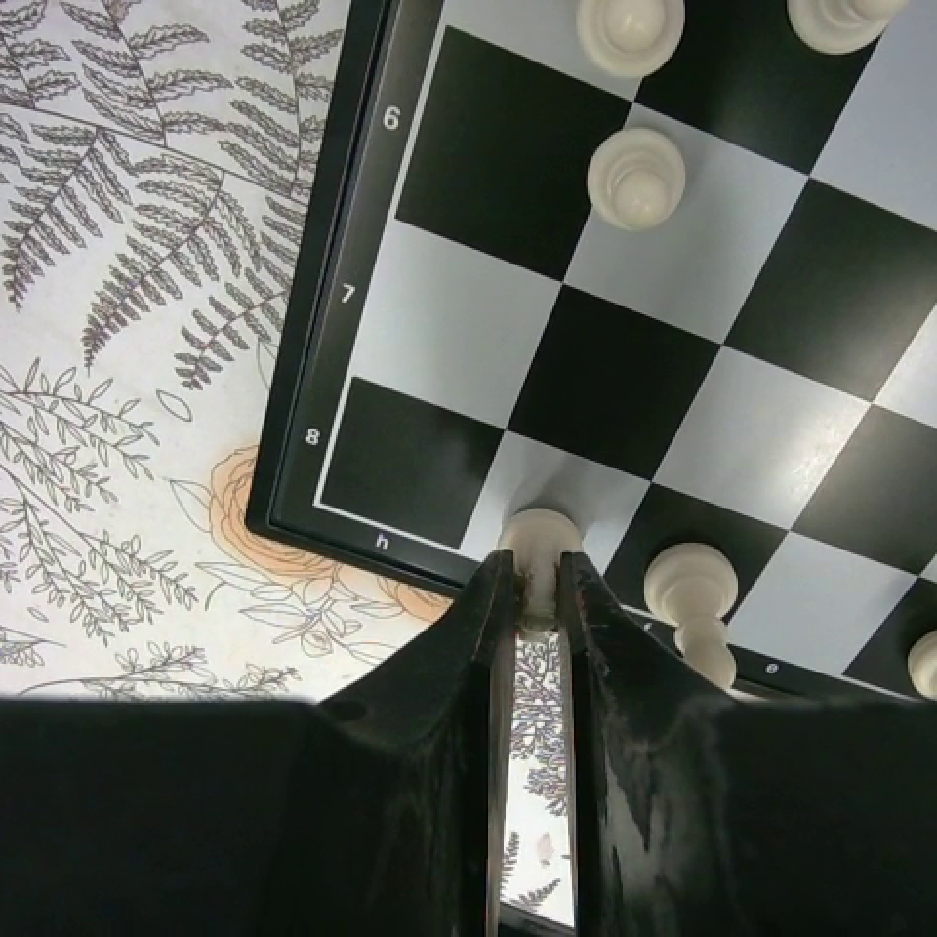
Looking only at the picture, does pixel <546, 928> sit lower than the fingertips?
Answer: Yes
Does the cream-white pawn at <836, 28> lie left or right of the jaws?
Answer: Right
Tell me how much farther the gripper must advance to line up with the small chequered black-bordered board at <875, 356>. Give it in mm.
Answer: Approximately 26 mm
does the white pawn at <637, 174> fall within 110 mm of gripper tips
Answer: Yes
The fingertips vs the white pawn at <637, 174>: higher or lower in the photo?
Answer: Lower
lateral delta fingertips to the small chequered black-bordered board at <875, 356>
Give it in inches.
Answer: Right 2.5 in
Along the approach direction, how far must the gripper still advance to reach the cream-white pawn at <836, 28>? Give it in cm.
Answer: Approximately 4.0 cm
